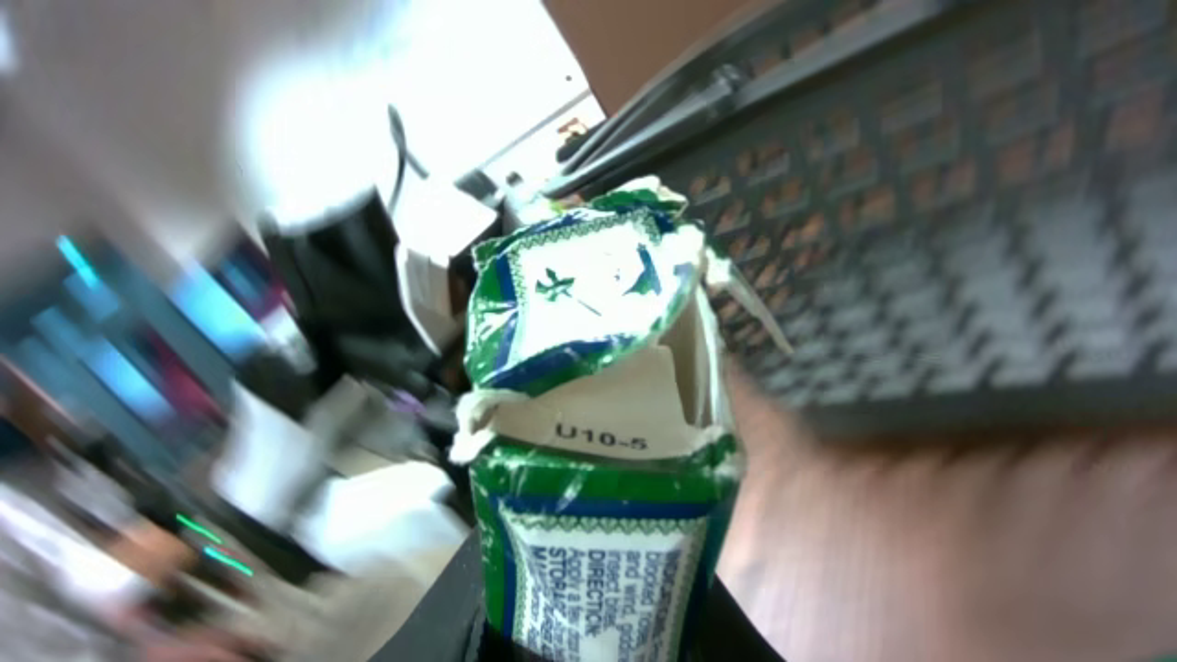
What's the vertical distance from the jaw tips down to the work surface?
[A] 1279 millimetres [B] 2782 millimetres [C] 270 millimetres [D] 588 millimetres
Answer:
[C]
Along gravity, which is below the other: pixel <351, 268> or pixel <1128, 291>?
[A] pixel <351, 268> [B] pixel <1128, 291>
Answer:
[B]
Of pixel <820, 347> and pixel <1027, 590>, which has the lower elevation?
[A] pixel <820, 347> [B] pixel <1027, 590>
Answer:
[B]
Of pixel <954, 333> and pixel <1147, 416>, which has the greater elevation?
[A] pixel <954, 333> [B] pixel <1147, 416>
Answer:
[A]
